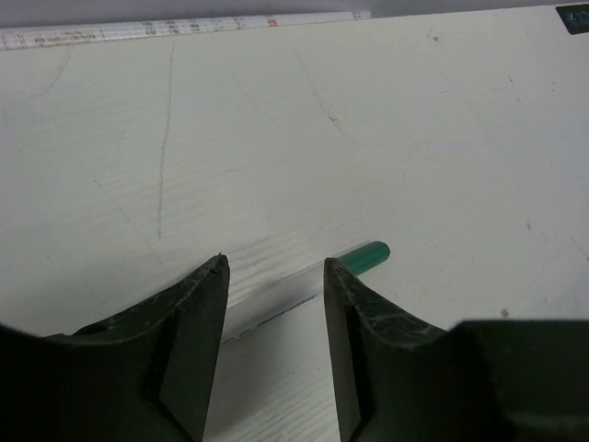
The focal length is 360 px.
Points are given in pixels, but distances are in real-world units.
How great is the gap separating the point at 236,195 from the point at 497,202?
187mm

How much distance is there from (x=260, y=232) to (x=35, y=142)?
10.3cm

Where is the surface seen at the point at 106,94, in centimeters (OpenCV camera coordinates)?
(-8.3, -6.0, 16.5)

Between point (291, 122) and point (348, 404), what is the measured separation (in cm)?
15.3

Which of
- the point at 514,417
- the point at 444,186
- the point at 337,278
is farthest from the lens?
the point at 444,186

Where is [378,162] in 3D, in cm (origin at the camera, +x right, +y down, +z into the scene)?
(5.5, -3.7, 21.8)

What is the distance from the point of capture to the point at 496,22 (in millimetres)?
316

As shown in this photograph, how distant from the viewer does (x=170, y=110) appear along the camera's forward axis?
175 mm

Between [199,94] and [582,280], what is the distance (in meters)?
0.295

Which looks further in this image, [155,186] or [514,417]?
[155,186]

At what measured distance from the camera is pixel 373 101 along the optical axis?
23.0cm

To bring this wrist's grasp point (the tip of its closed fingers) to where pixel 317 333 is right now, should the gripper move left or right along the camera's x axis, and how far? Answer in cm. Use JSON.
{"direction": "right", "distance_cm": 2.0}

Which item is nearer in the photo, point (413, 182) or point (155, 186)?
point (155, 186)

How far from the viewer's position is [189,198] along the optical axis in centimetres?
16.7

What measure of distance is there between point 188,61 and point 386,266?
0.152 metres

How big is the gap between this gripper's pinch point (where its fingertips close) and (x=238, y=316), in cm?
3.2

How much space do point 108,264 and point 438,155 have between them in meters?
0.207

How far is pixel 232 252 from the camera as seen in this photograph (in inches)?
6.63

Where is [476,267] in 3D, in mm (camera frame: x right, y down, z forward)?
(119, 27, 226)

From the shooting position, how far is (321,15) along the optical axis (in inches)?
9.44

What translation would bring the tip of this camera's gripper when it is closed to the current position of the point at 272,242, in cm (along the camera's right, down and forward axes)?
(-0.2, -0.8, 2.8)

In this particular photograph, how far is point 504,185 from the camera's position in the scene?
0.259m

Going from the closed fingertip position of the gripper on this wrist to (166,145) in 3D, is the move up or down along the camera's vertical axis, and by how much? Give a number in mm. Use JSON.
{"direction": "up", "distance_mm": 54}

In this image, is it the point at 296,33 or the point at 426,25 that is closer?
the point at 296,33

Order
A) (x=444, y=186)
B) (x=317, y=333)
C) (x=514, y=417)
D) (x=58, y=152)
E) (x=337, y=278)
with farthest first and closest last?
1. (x=444, y=186)
2. (x=317, y=333)
3. (x=58, y=152)
4. (x=337, y=278)
5. (x=514, y=417)

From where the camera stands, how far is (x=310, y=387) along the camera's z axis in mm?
165

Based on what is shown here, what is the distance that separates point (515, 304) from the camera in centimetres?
23.1
